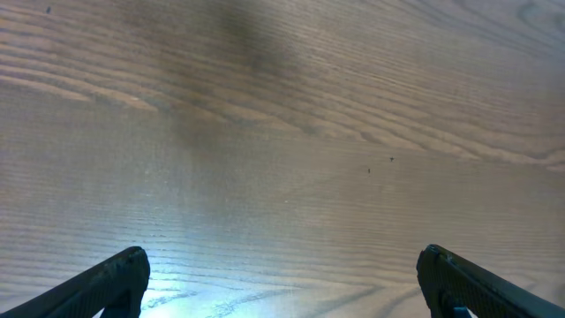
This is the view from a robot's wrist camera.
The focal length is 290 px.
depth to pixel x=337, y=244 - 34.6cm
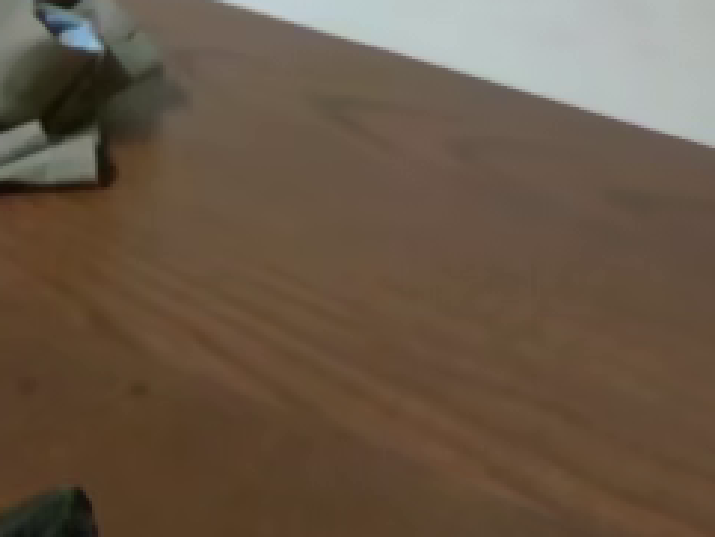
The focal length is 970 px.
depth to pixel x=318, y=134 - 57.4cm
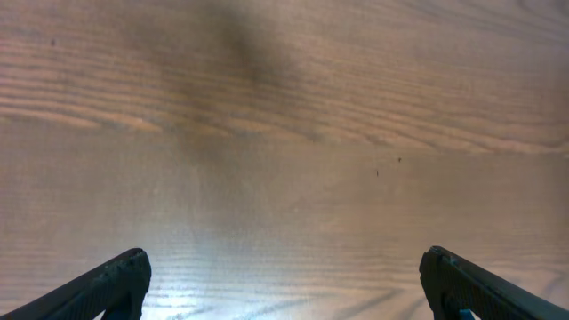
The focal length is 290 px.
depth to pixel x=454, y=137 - 40.5cm
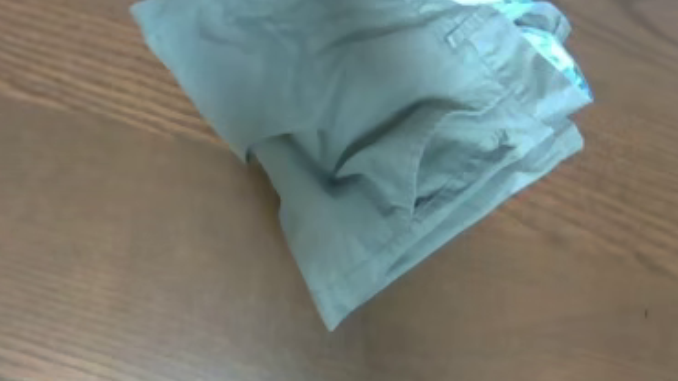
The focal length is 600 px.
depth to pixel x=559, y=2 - 54.2cm
